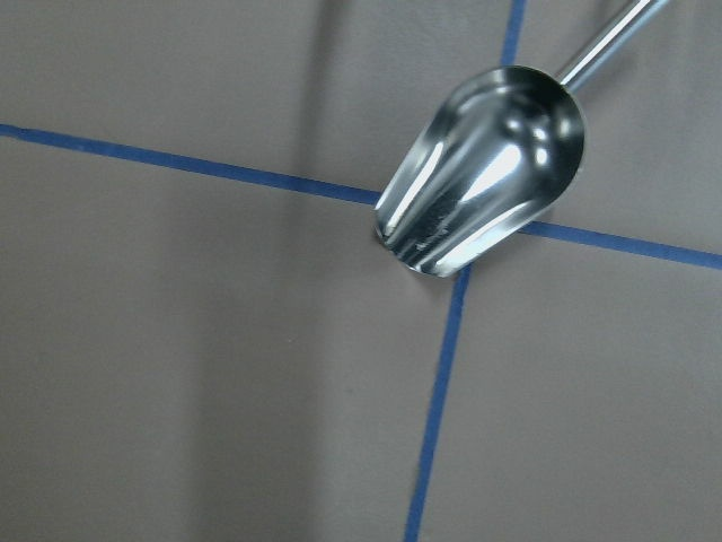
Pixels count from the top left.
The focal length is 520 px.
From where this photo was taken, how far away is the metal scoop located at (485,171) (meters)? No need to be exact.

0.35 m from the camera.

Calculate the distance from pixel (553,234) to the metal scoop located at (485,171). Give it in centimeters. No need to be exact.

Best guess: 7 cm.

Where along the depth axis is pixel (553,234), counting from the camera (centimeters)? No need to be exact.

Estimated at 37 cm.

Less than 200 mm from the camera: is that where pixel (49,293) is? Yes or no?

No.

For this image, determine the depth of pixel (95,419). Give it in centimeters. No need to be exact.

I'd estimate 38 cm.

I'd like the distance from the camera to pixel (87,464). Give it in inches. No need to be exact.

Estimated at 15 in.

